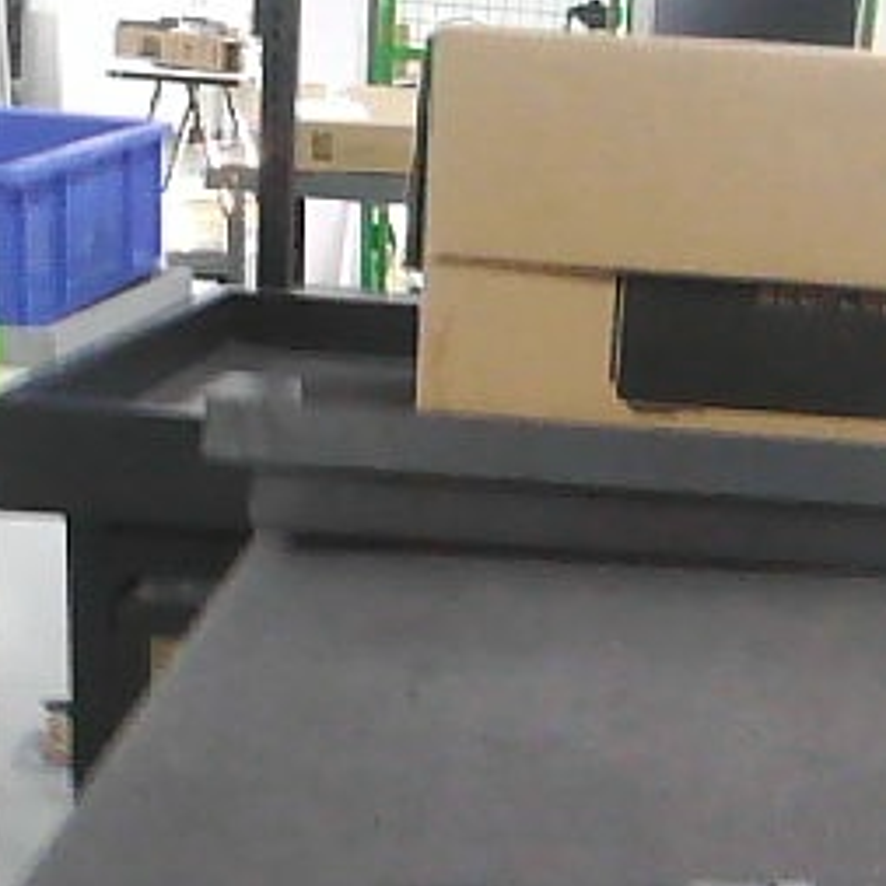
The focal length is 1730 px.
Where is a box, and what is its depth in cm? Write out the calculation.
Location: (744, 236)
Edges: (818, 436), (844, 51)
Size in pixels = sqrt((844 - 818)^2 + (436 - 51)^2) = 386 px
Real size ≈ 21.6 cm
Depth = focal length * real size / size in pixels = 1730 * 21.6 / 386 = 96.8 cm
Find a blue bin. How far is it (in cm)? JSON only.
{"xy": [19, 201], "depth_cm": 154.1}
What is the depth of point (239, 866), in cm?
63.9
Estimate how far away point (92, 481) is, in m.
1.408
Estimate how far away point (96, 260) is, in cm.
172.1
